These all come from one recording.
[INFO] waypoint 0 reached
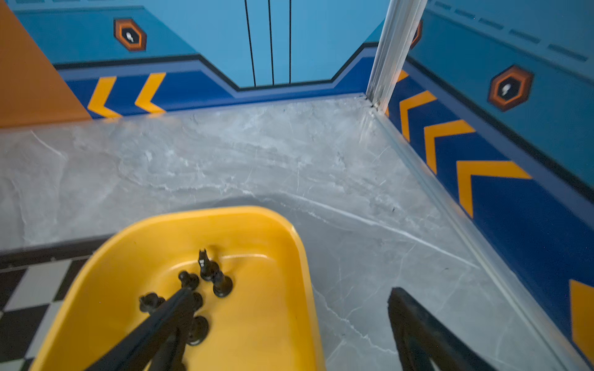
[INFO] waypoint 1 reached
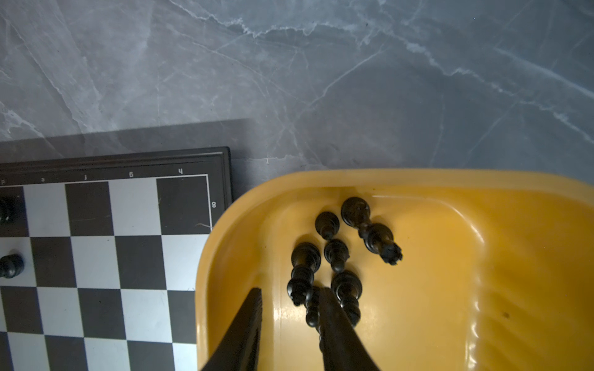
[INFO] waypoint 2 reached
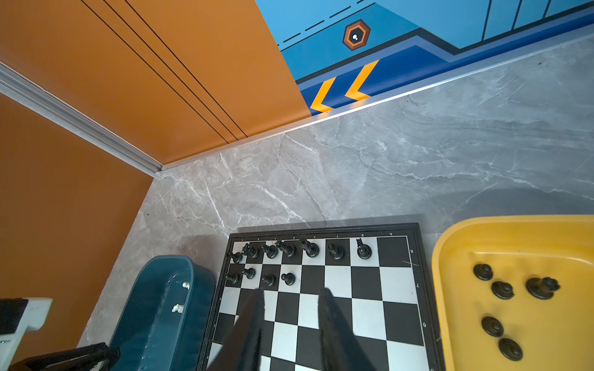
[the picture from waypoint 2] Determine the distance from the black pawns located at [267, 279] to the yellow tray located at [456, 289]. Roughly 231 millimeters.
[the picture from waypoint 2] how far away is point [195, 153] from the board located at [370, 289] About 644 millimeters, straight-line.
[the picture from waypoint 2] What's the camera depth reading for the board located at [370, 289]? That's 254 millimeters.
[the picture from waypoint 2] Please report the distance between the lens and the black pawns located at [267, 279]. The camera is 305 millimeters from the black pawns located at [267, 279].
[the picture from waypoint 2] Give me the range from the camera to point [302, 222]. I'd say 365 millimeters.
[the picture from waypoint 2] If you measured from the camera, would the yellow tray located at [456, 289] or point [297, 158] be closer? The yellow tray located at [456, 289] is the nearer one.
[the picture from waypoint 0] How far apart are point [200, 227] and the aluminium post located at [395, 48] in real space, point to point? ~440 millimeters
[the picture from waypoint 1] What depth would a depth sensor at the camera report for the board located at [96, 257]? Approximately 146 millimeters.
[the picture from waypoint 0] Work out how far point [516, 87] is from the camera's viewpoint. Point [516, 87] sits about 237 millimeters away.
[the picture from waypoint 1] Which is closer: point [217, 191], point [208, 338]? Point [208, 338] is nearer the lens.
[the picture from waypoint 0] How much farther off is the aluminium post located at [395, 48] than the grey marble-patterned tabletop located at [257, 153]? Approximately 69 millimeters.
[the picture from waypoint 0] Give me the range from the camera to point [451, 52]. That's 305 millimeters.
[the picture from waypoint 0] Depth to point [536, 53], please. Around 217 millimeters.
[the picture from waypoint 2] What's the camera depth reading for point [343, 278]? It's 273 millimeters away.
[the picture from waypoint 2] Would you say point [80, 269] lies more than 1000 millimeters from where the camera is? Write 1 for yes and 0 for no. 0
